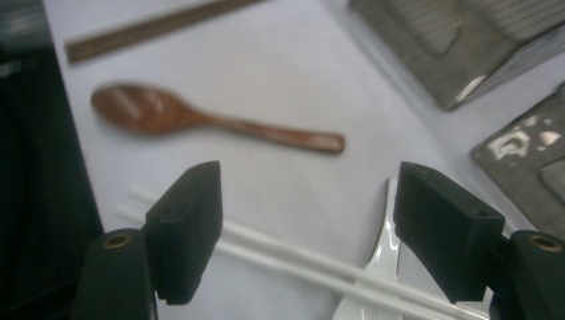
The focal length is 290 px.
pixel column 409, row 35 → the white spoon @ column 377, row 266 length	185 millimeters.
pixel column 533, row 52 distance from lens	210 millimeters.
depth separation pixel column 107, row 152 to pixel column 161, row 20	53 millimeters.
